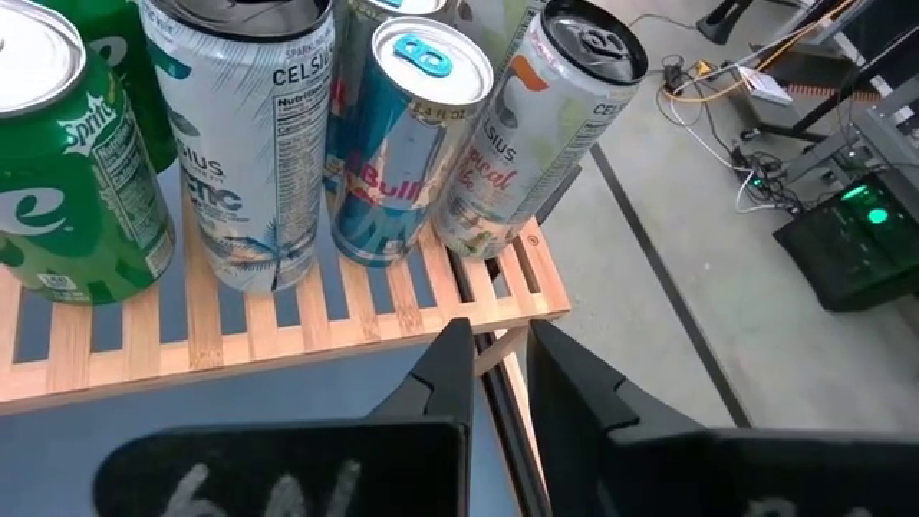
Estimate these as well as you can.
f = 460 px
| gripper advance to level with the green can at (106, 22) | 106 millimetres |
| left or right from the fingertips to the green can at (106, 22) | Left |
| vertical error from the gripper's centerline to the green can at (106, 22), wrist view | Up by 81 millimetres |
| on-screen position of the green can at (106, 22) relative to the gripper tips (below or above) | Above |
